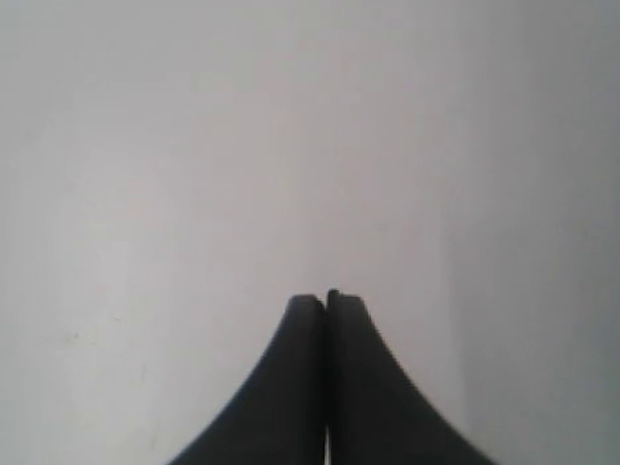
For this image, determine the depth of the spot at pixel [404, 455]. Reply in plain English.
Depth: 2.8 inches.
Measure the straight-line distance from the spot at pixel [521, 315] to the spot at pixel [485, 266]. Reply in plain English.
Roughly 0.9 inches in a straight line.
What is the distance between the camera and the spot at pixel [587, 53]? Reply in plain English.
Somewhere near 10.6 inches.
Is the camera more than 20 inches away from the spot at pixel [47, 100]? Write 1 for yes and 0 for no.
0
What's the range from the camera to the spot at pixel [521, 315]? Reply in plain English.
Roughly 10.1 inches from the viewpoint.
In three-dimensional space, how far apart are the spot at pixel [47, 100] and the spot at pixel [404, 455]? Reply in plain English.
About 9.8 inches apart.
